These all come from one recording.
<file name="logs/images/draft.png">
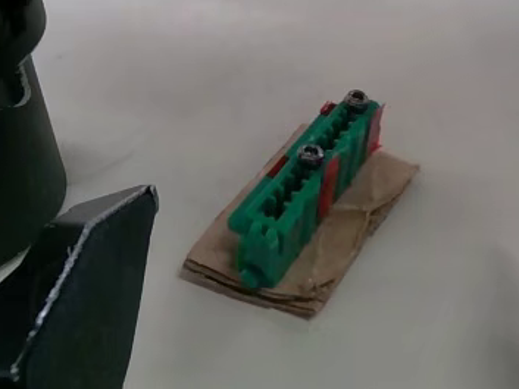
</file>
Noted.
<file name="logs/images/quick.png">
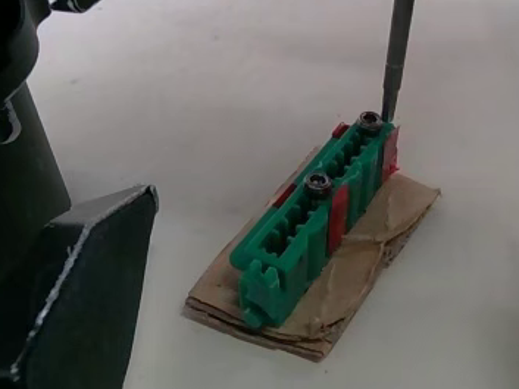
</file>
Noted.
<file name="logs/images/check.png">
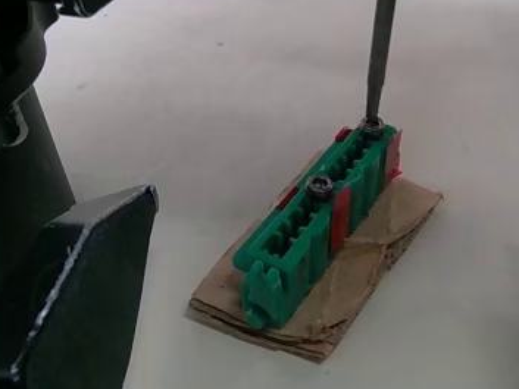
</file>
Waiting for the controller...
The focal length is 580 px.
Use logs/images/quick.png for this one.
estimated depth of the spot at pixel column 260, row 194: 129 millimeters.
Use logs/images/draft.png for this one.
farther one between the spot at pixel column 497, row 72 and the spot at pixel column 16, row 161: The spot at pixel column 497, row 72.
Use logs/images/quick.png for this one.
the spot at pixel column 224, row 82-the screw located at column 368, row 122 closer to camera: The screw located at column 368, row 122.
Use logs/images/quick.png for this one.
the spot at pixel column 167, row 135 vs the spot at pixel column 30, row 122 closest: The spot at pixel column 30, row 122.
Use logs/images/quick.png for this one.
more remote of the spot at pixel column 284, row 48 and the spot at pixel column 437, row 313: The spot at pixel column 284, row 48.
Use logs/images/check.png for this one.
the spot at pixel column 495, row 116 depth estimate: 146 millimeters.
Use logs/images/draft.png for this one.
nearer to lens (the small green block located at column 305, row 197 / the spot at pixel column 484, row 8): The small green block located at column 305, row 197.
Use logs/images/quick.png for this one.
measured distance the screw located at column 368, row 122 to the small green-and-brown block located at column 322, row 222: 29 millimeters.
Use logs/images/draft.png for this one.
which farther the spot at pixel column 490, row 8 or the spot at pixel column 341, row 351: The spot at pixel column 490, row 8.
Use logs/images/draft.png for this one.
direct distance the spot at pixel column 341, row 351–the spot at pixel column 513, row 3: 157 millimeters.
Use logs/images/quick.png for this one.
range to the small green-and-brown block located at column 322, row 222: 99 millimeters.
